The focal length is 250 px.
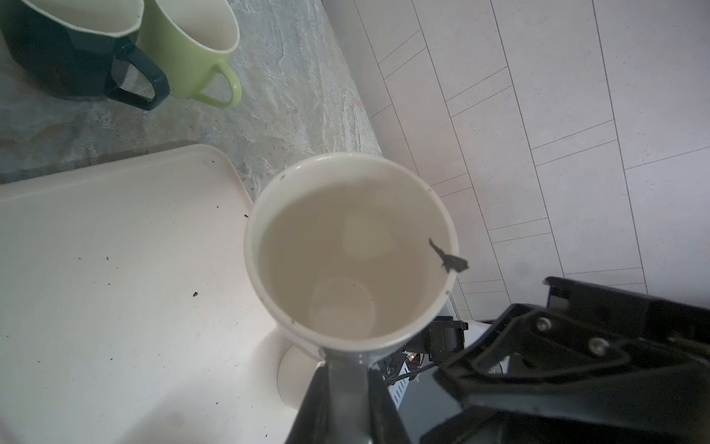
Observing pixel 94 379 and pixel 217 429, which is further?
pixel 217 429

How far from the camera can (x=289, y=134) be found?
442mm

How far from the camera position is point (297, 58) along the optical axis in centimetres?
49.5

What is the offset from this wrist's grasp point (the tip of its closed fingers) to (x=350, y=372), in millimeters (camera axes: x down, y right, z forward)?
(-8, 3, -11)

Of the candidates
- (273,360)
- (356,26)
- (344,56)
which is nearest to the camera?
(273,360)

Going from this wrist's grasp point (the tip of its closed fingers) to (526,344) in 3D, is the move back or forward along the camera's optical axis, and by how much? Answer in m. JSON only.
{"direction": "forward", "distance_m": 0.029}

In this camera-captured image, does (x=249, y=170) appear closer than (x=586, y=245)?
Yes

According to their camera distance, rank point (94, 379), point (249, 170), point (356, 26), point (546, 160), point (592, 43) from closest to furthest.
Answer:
point (94, 379)
point (249, 170)
point (592, 43)
point (546, 160)
point (356, 26)

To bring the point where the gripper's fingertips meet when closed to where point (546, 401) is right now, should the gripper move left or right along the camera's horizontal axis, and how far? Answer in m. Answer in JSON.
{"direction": "right", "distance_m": 0.070}

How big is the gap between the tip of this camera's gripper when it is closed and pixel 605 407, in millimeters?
89

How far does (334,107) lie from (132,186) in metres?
0.417

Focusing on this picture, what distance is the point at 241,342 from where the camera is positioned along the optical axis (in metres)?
0.316

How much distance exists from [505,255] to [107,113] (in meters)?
0.833

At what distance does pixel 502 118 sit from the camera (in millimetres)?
568

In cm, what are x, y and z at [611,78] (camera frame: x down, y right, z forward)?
(-27.5, 50.2, 46.3)

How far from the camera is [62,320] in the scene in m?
0.212

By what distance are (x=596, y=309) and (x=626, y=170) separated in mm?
615

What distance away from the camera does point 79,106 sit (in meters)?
0.248

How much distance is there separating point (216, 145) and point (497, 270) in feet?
2.462

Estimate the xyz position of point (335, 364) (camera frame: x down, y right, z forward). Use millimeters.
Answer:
(40, -3, 83)

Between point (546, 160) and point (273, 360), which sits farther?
point (546, 160)

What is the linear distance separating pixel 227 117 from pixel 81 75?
0.168m

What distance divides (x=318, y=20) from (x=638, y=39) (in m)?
0.603

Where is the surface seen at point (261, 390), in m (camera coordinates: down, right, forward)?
(0.187, -0.106, 0.323)

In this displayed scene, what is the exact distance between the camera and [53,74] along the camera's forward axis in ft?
0.662

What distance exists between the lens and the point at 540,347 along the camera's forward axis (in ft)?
0.384

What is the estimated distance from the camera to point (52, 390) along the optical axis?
0.657 ft
